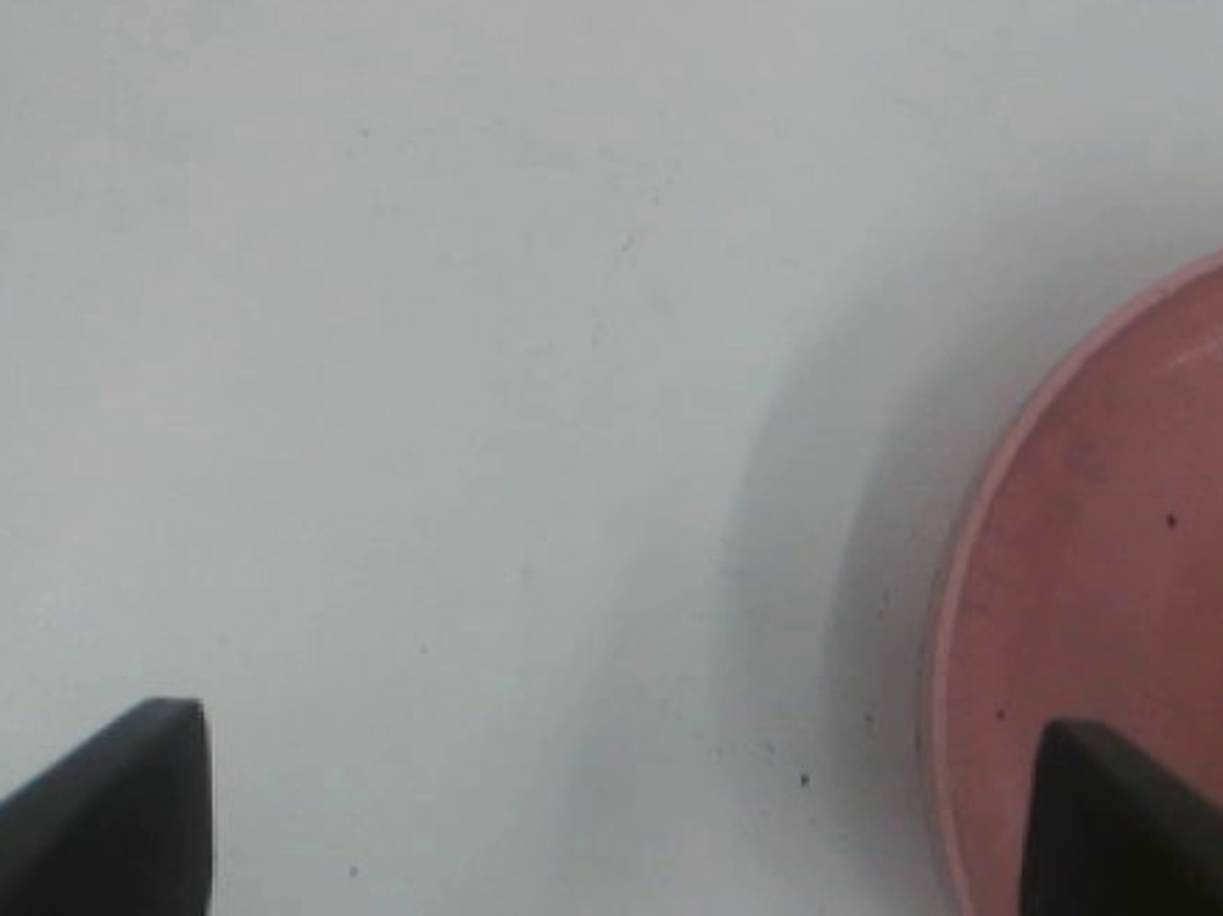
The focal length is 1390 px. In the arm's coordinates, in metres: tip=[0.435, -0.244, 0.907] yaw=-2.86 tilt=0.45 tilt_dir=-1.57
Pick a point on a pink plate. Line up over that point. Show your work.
Pink plate: pixel (1109, 554)
Going straight down, the gripper lands at: (513, 654)
Gap right in the picture ≈ 0.118 m
Gap up in the picture ≈ 0.021 m
Picture right, in the arm's axes = (cos(yaw), sin(yaw)) = (cos(-2.86), sin(-2.86)) = (-0.961, -0.278)
Picture up, in the arm's axes = (-sin(yaw), cos(yaw)) = (0.278, -0.961)
Move = gap right × picture right + gap up × picture up = 0.118 × (-0.961, -0.278) + 0.021 × (0.278, -0.961) = (-0.108, -0.053) m
Target = tip + move = (0.435, -0.244) + (-0.108, -0.053) = (0.327, -0.297) m
Distance to move = √((-0.108)² + (-0.053)²) = 0.120 m
Already lined up (within 0.02 m)? 0.120 ≥ 0.02, so no
